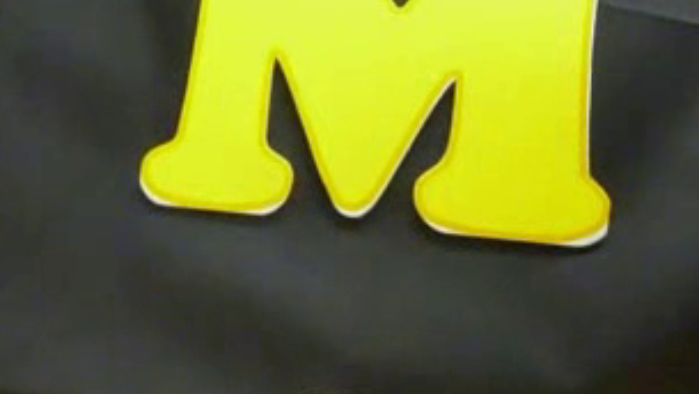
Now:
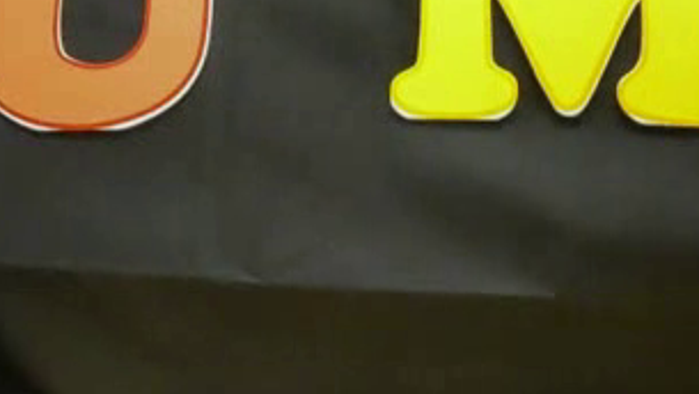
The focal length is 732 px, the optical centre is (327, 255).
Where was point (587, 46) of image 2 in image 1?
[384, 133]
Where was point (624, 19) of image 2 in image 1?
[433, 103]
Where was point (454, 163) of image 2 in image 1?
[206, 263]
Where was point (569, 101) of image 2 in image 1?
[353, 198]
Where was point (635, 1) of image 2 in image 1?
[449, 81]
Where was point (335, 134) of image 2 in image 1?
[72, 214]
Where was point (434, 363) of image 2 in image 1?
out of view
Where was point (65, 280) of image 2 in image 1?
out of view
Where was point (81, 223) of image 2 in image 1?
out of view
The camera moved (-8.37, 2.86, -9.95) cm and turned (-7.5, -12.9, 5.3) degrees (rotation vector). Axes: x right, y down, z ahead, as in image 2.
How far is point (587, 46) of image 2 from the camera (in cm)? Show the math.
Match in image 1: (384, 133)
Lens distortion: too large to triangulate
Depth by eye ≈ 57.0 cm
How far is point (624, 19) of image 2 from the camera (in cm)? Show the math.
Match in image 1: (433, 103)
Lens distortion: too large to triangulate
Depth by eye ≈ 56.0 cm
